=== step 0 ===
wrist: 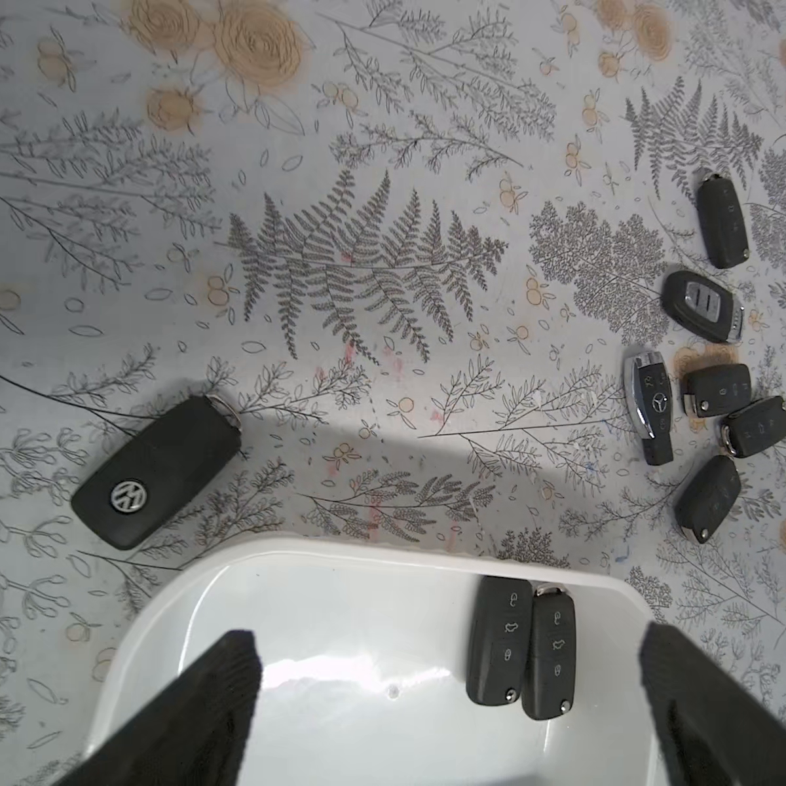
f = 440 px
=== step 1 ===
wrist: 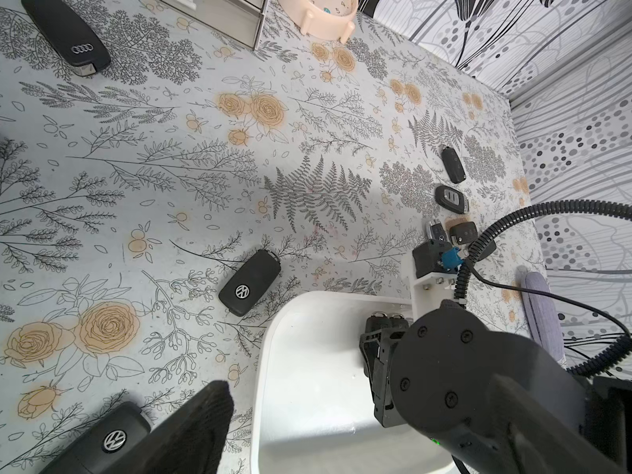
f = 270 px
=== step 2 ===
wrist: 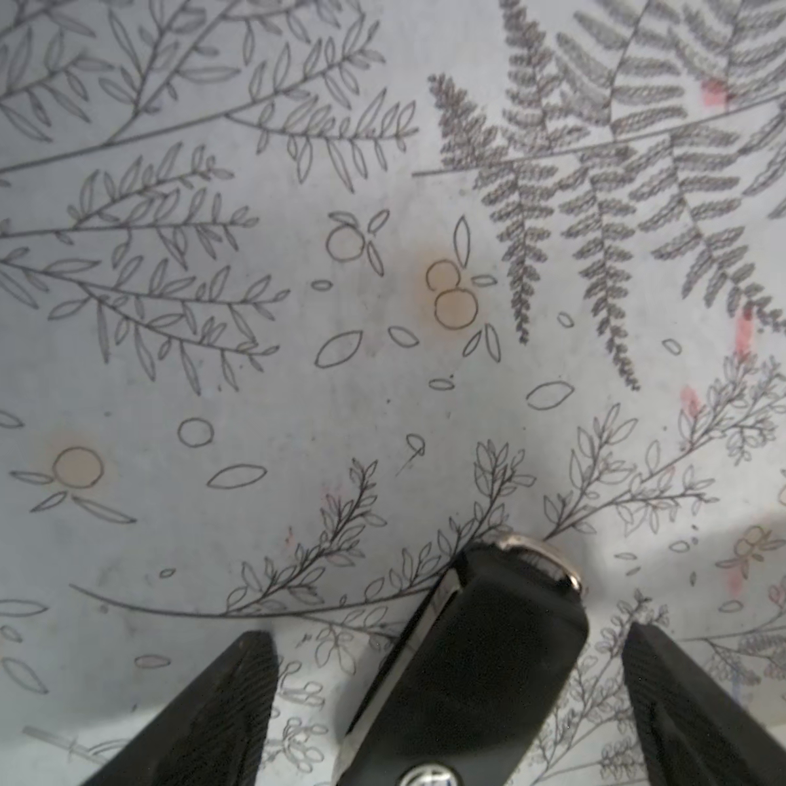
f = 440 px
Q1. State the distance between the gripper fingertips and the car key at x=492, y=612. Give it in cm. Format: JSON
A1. {"estimate_cm": 1.6}

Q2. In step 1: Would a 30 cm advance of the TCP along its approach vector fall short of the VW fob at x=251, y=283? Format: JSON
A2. {"estimate": false}

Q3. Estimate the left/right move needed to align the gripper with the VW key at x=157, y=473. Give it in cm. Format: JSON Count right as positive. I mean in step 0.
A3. {"right_cm": -12.1}

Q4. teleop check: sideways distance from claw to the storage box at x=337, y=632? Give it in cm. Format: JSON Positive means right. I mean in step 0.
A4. {"right_cm": -5.3}

